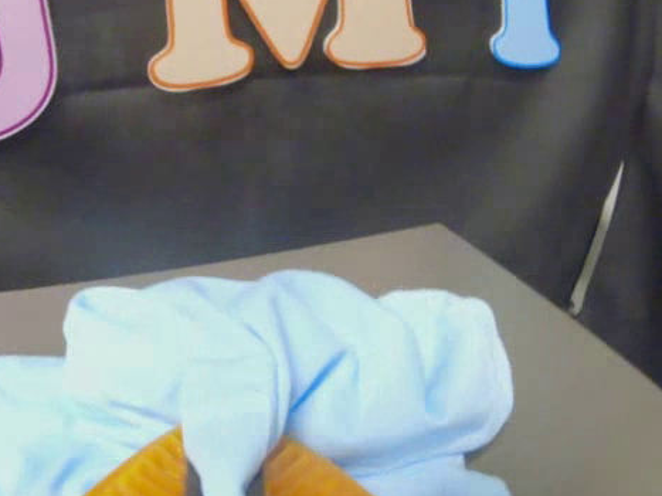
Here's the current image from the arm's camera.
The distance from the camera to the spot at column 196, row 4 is 380 mm.
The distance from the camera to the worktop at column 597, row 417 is 175 mm.
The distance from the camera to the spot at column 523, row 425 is 178 mm.
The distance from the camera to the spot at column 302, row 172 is 551 mm.
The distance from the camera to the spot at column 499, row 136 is 615 mm.
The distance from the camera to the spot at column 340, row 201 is 593 mm.
